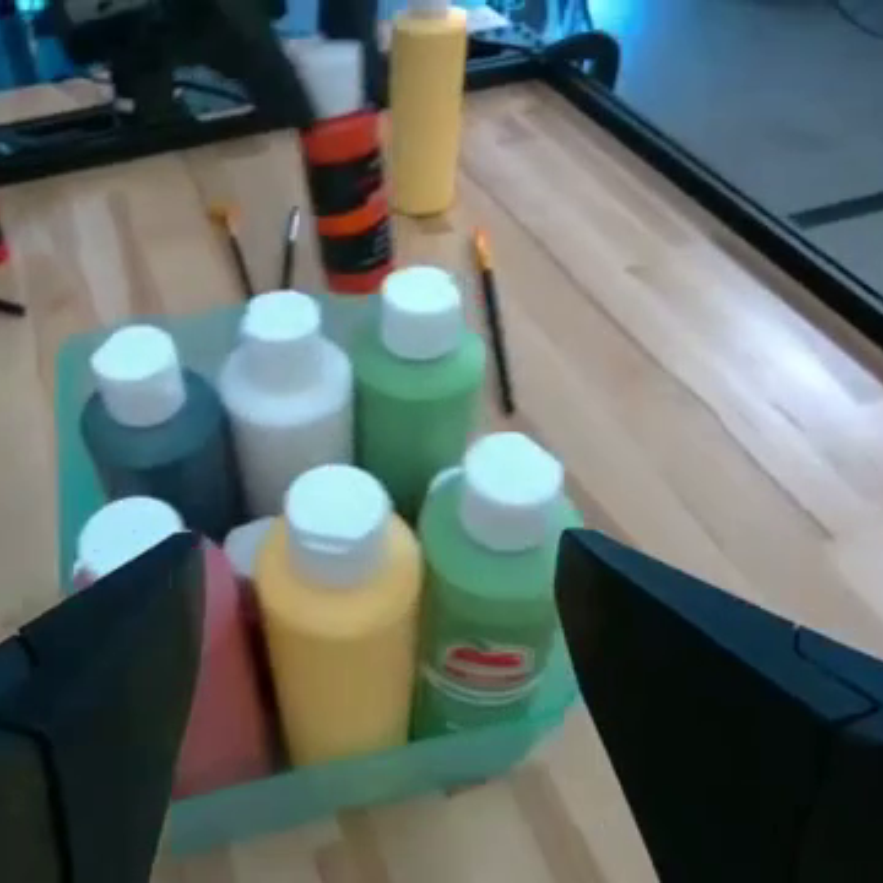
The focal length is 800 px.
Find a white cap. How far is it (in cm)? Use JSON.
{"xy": [136, 366], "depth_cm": 25.5}
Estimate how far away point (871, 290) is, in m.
0.497
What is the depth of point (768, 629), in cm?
7.6
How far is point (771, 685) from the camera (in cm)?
6.6
